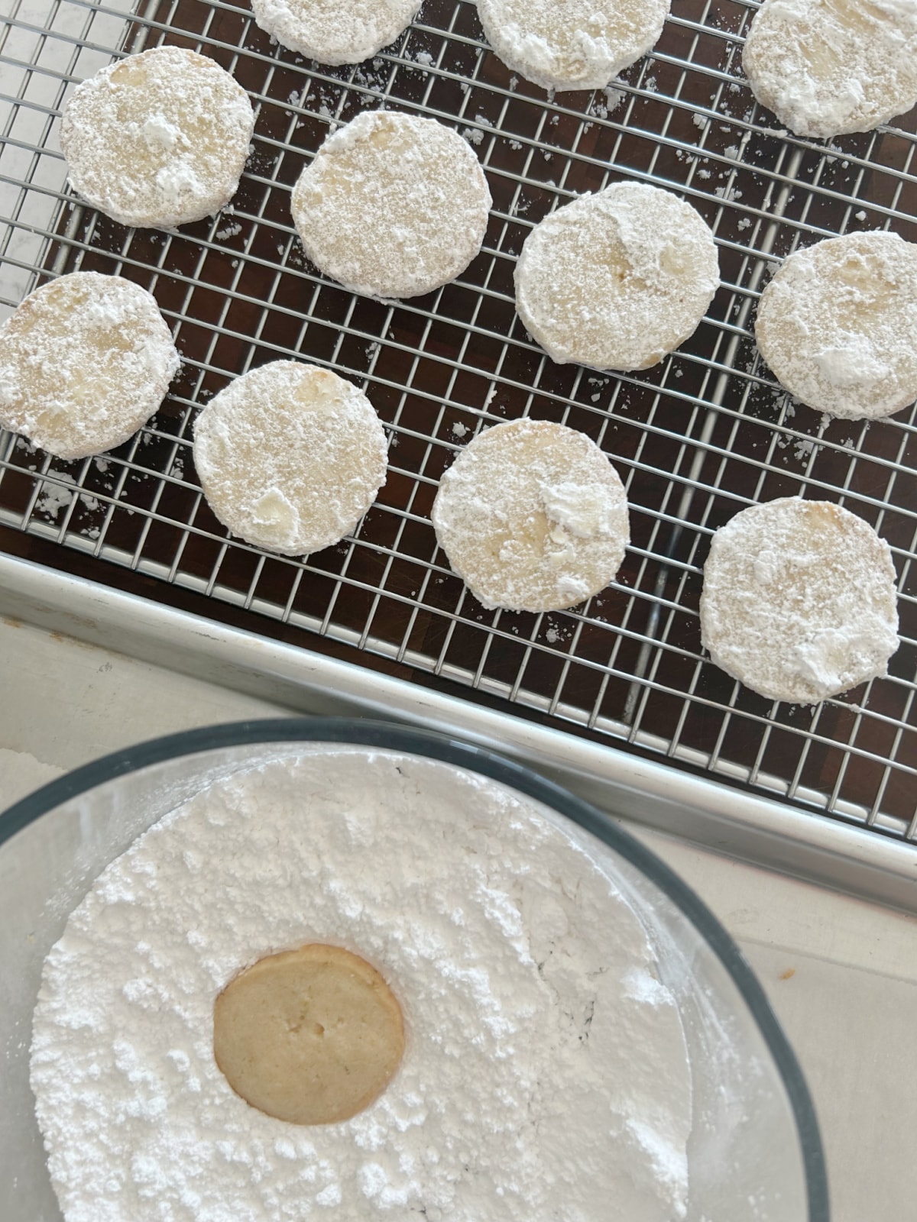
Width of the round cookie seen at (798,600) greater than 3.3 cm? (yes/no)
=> yes
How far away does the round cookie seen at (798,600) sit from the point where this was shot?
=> around 34.1 cm
